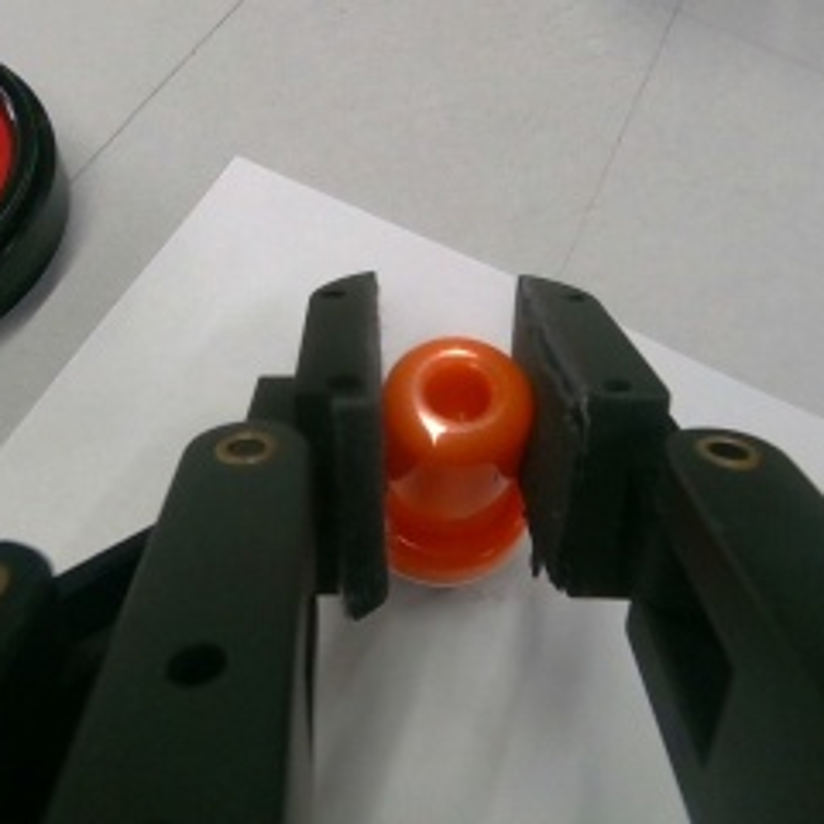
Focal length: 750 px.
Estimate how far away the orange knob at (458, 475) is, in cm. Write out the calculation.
Physical size ≈ 3.2 cm
Edge pixels: (458, 338), (458, 581)
Size in the image = 581 − 338 = 243 px
Distance from the camera = focal length × physical size ÷ size in the image = 750 × 3.2 ÷ 243 = 9.9 cm
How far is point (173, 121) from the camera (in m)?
0.149
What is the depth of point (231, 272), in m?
0.133
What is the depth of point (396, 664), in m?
0.105
